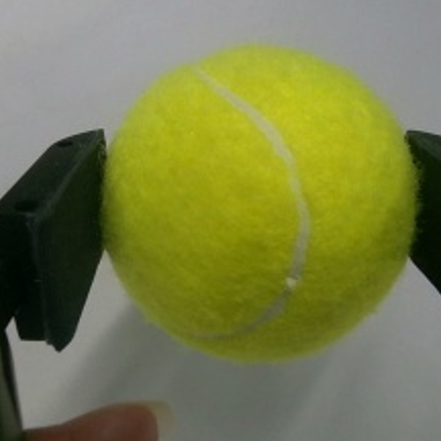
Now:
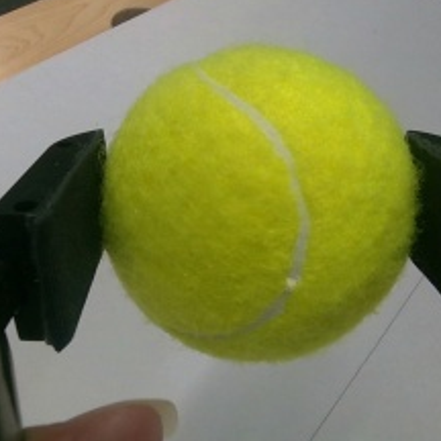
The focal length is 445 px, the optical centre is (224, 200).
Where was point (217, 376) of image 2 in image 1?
out of view
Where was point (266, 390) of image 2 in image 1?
out of view
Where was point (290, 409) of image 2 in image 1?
out of view
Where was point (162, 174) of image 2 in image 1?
moved
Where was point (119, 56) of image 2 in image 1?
out of view
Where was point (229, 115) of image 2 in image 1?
moved
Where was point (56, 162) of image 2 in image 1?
on the gripper
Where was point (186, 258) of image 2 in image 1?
moved
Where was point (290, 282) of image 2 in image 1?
moved
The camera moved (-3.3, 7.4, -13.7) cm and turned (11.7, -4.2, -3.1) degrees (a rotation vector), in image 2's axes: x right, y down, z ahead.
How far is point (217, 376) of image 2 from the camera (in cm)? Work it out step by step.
Match in image 1: out of view, so can't triangulate
Depth by eye ≈ 21.5 cm
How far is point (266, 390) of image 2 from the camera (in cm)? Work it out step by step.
Match in image 1: out of view, so can't triangulate
Depth by eye ≈ 21.4 cm
